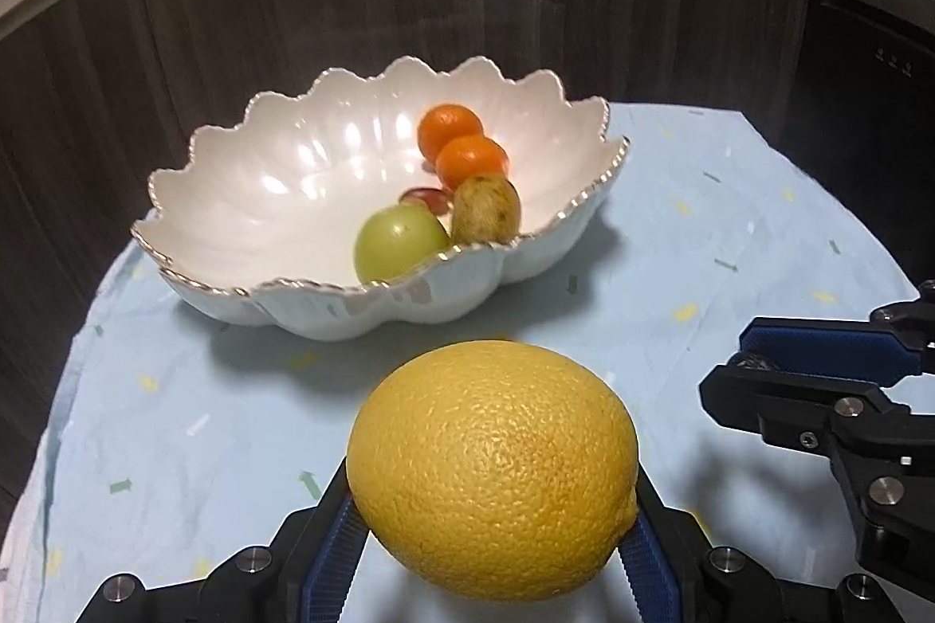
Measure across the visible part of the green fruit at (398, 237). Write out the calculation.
Actual span ≈ 4.3 cm
Edge pixels: (355, 265), (434, 216)
Apparent span = √((434 - 355)² + (265 - 216)²) = 93 px
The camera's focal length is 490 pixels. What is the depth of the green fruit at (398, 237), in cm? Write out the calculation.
Distance = focal length × actual span / apparent span = 490 × 4.3 / 93 = 22.7 cm
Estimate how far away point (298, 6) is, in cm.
50.0
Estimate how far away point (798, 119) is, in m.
0.638
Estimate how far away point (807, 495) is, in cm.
16.5
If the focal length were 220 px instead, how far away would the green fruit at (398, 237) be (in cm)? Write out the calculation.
Distance = focal length × actual span / apparent span = 220 × 4.3 / 93 = 10.2 cm
